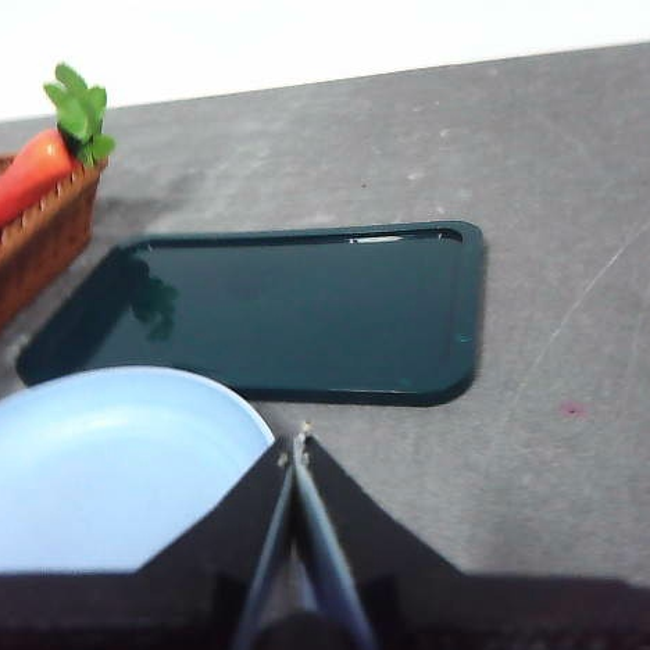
Query: How far do I need to slide sideways to line up with the blue plate at (81, 472) in meters?
Result: 0.10 m to the left
Query: To aim the TCP right at the blue plate at (81, 472), is that up or down in the image?
Result: Down
Query: Would the hand remain short of the blue plate at (81, 472) following a 0.2 m forward move along its axis?
Result: No
